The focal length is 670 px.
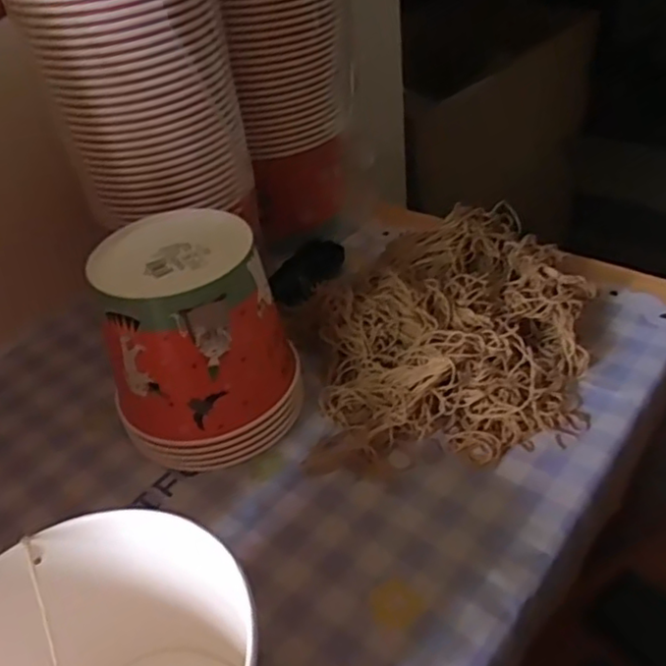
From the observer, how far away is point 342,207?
0.821 m

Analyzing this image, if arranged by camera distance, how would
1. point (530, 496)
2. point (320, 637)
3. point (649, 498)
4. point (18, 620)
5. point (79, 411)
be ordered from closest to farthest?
point (18, 620)
point (320, 637)
point (530, 496)
point (79, 411)
point (649, 498)

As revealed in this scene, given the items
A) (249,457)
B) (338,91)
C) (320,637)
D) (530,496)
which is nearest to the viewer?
(320,637)

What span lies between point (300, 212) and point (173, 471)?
349 millimetres

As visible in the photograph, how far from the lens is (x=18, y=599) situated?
0.344 meters

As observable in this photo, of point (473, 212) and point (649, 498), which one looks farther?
point (649, 498)

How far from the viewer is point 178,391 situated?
518 mm

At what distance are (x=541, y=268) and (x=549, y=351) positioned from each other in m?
0.089

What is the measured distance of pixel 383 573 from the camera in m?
0.471

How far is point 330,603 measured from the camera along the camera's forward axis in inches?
17.87

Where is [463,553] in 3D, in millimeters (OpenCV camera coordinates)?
(93, 157, 474)

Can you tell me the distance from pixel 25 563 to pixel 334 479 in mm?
243

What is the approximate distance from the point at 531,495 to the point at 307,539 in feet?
0.572

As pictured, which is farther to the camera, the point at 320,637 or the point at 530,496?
the point at 530,496

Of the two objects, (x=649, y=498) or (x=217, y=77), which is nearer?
(x=217, y=77)

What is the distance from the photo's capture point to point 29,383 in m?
0.679

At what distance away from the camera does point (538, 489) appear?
51.3cm

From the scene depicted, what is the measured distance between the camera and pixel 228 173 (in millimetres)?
623

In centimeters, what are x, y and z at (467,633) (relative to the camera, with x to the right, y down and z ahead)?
(8.6, 19.3, 42.8)

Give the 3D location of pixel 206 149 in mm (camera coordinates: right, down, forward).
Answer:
(-113, -164, 594)

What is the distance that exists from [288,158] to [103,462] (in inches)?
15.30

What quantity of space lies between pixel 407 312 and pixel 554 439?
0.165 m

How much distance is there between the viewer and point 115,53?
525 mm
